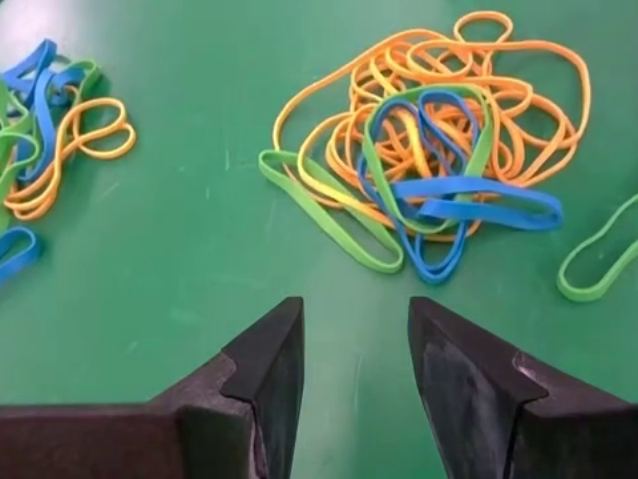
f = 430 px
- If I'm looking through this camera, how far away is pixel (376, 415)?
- It's 14.6 cm away.
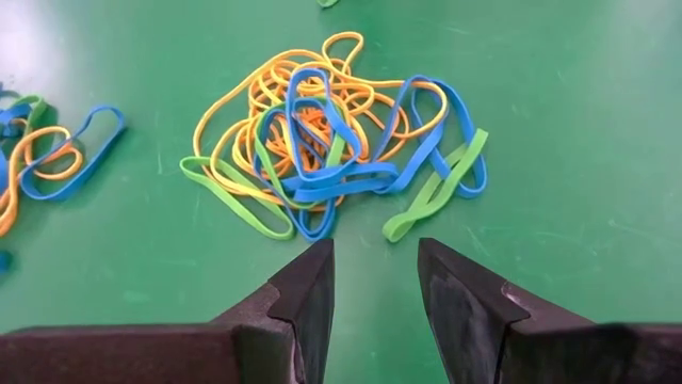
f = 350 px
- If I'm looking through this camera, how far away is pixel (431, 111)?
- It's 20.3 cm away.
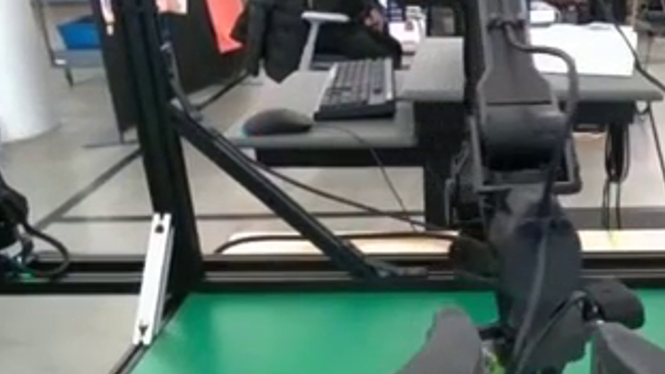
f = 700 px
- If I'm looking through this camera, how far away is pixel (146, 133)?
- It's 81.5 cm away.
